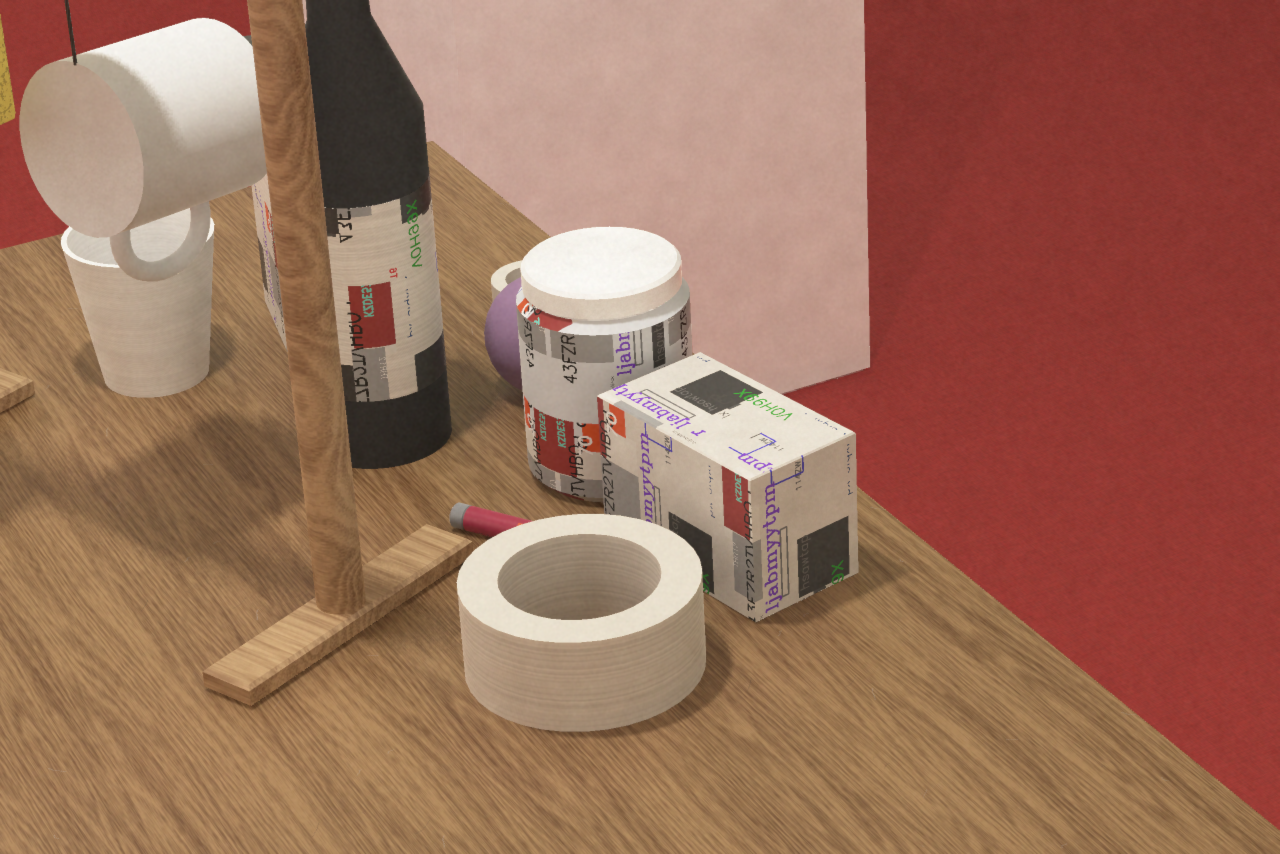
Q: Could you work out the distance between the cup located at (145, 316) and the jar located at (592, 340)? Reply in plain English.
A: That's roughly 0.9 ft.
Q: Guess how far the mug located at (145, 135) is from the lens. Reply in plain English.
A: The camera is 4.9 ft from the mug located at (145, 135).
Q: Distance of the surface at (746, 806) relative to the mug located at (145, 135)? Reply in plain English.
A: I'd say 1.4 ft.
